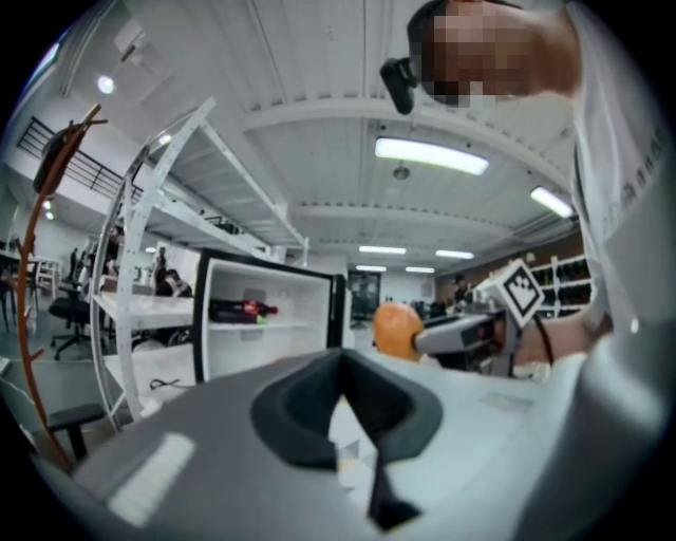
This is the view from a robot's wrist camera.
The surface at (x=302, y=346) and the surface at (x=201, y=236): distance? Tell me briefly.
Roughly 30.1 in in a straight line.
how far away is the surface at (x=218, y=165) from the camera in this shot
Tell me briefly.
The camera is 26.9 in from the surface at (x=218, y=165).
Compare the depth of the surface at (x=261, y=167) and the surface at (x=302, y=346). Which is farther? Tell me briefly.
The surface at (x=261, y=167) sits farther back.
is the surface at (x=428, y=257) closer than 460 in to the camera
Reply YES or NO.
YES.
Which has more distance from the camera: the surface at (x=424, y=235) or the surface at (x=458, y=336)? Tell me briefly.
The more distant is the surface at (x=424, y=235).
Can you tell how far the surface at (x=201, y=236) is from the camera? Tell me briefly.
Somewhere near 26.7 in.
